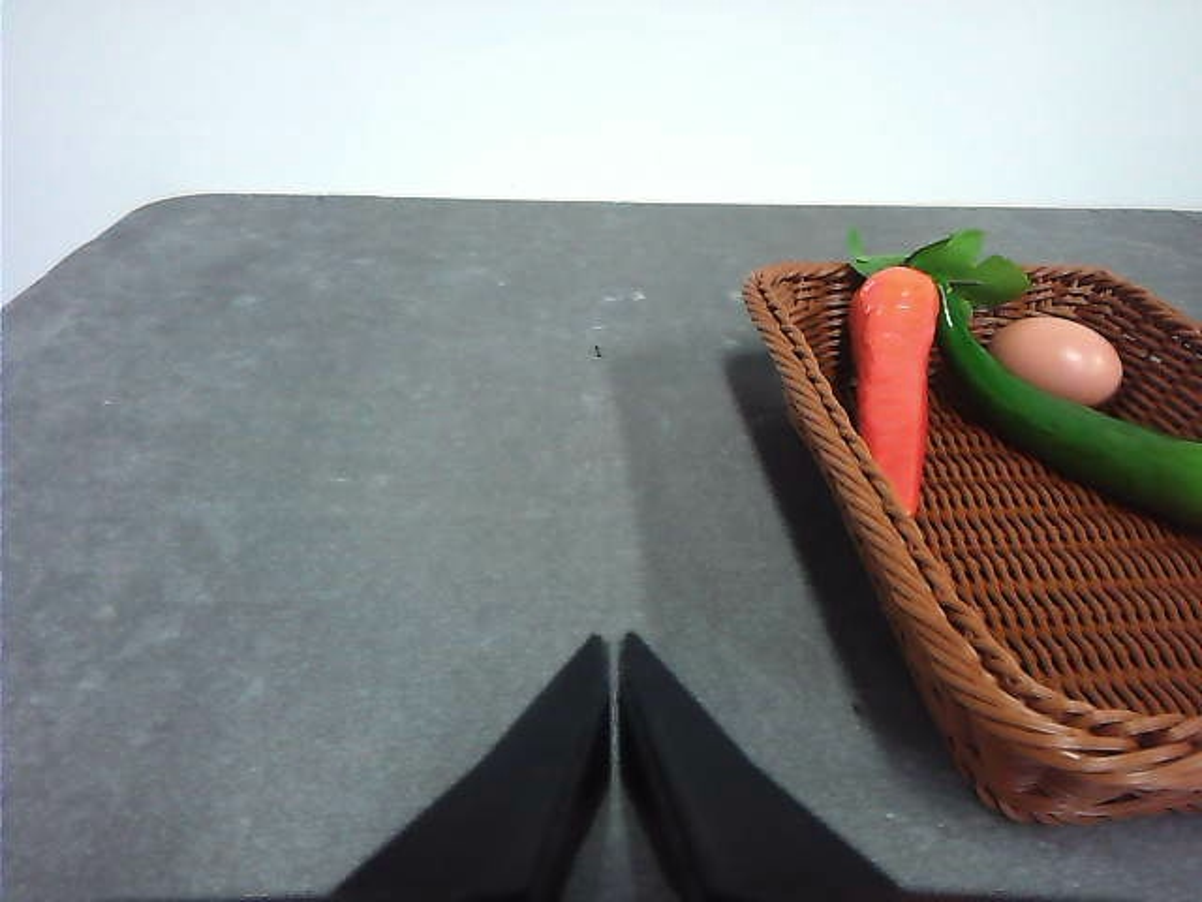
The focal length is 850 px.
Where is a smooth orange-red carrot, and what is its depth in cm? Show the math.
Location: (894, 374)
Edge pixels: (856, 387), (929, 393)
Apparent size = √((929 - 856)² + (393 - 387)²) = 73 px
Physical size ≈ 3.0 cm
Distance = focal length · physical size / apparent size = 850 · 3.0 / 73 = 34.9 cm
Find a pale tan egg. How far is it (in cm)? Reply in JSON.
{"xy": [1058, 356], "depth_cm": 38.8}
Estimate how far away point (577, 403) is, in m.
0.43
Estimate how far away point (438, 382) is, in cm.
43.8
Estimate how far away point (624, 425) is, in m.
0.41
